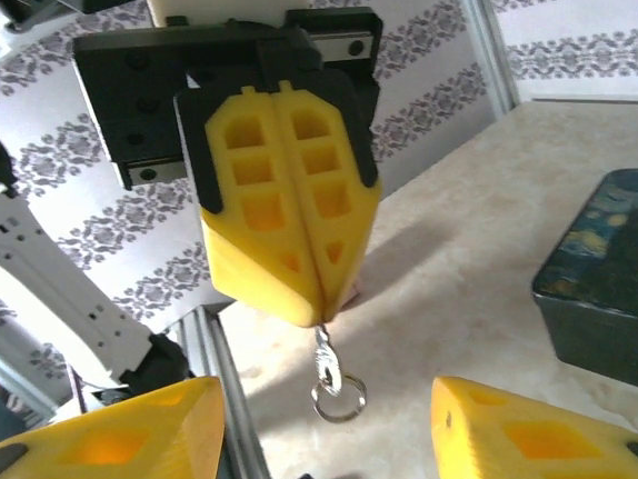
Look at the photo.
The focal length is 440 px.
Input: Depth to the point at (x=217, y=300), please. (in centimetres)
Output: 80.8
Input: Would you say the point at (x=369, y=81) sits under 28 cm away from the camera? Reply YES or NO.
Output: YES
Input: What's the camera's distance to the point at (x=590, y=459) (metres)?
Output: 0.061
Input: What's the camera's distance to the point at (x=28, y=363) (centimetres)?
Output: 68.2
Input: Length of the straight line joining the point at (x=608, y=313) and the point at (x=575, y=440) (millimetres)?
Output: 284
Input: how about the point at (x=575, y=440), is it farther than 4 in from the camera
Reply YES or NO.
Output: NO
